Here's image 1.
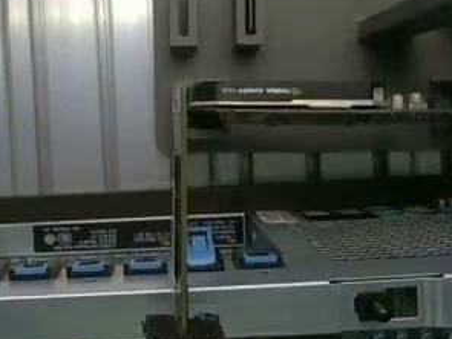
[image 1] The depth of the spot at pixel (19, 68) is 343 millimeters.
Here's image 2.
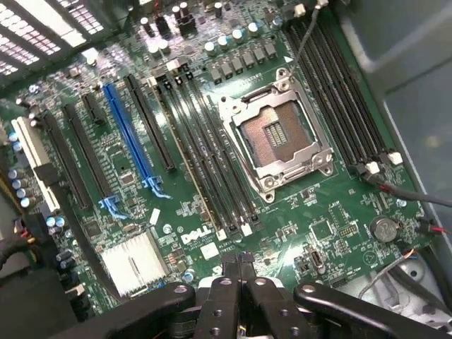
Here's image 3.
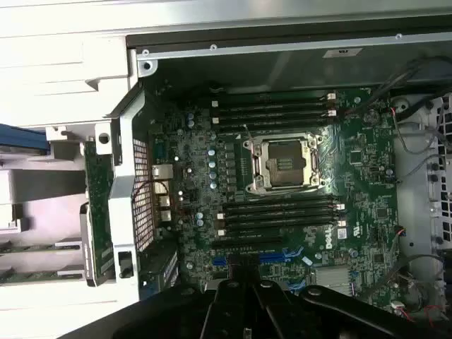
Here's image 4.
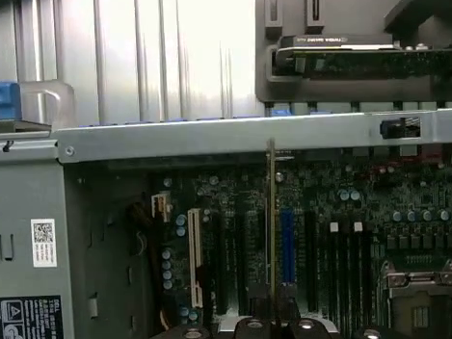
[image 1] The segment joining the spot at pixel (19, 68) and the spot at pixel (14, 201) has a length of 79 millimeters.
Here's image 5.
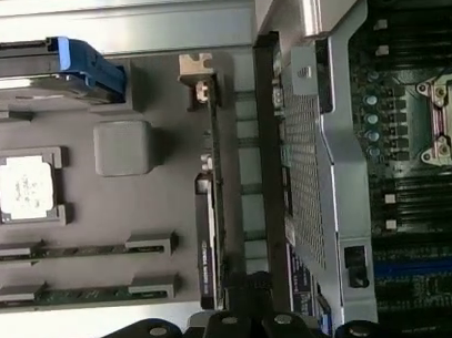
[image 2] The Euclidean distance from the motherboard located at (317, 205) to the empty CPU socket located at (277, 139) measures 67 millimeters.
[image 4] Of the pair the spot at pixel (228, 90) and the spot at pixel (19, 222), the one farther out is the spot at pixel (228, 90).
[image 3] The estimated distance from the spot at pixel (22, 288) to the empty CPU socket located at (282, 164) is 383 millimeters.
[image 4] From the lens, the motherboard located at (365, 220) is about 326 millimeters away.
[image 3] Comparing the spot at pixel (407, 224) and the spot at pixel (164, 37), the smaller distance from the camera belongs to the spot at pixel (164, 37).
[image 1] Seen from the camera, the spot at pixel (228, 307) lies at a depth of 193 millimeters.
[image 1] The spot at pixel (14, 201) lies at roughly 331 millimeters from the camera.
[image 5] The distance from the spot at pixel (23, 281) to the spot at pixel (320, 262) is 255 millimeters.
